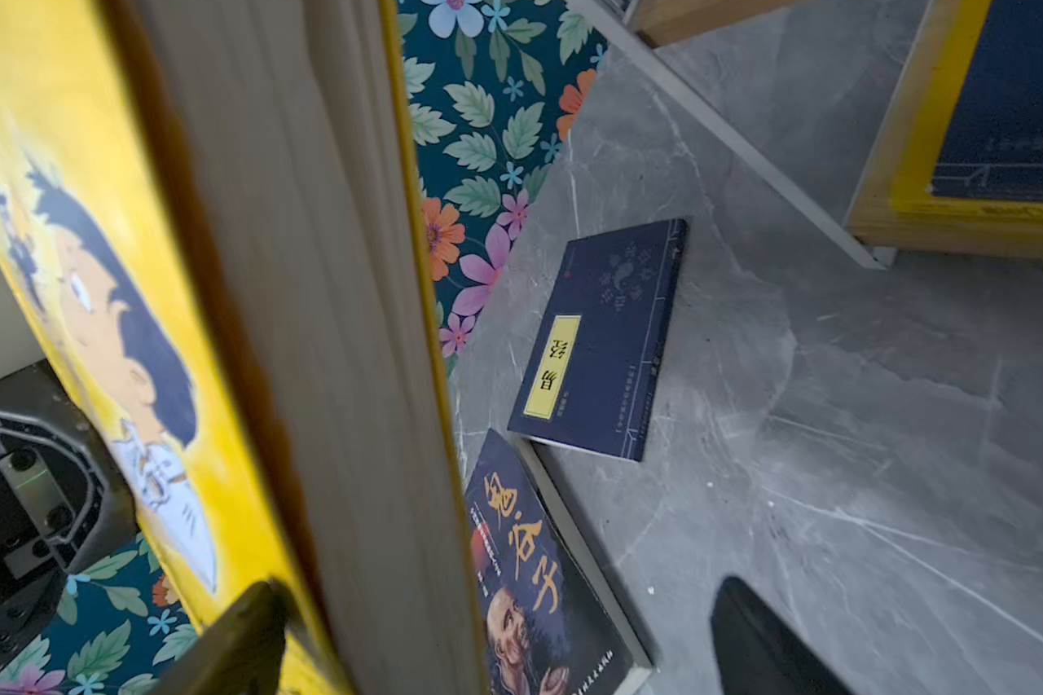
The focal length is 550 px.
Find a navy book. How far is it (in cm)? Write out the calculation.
Position in the image: (583, 404)
Endpoints: (574, 448), (616, 231)
Size in pixels = √((616 - 574)² + (448 - 231)²) = 221 px
True size ≈ 18.2 cm
Distance from the camera = focal length × true size / size in pixels = 550 × 18.2 / 221 = 45.3 cm
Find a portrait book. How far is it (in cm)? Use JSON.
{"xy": [566, 656], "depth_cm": 36.2}
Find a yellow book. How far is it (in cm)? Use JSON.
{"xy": [110, 51], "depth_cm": 5.6}
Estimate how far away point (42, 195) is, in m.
0.091
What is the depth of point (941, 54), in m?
0.292
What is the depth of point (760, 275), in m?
0.375
